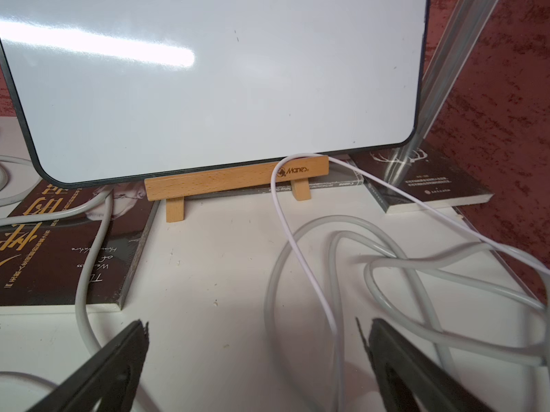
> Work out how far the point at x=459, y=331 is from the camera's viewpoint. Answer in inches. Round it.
8 inches
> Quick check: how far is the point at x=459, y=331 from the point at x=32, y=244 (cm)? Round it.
38 centimeters
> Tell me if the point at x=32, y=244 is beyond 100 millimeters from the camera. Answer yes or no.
Yes
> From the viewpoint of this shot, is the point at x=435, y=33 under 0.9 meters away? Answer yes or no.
Yes
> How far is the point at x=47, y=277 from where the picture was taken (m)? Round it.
0.18 meters
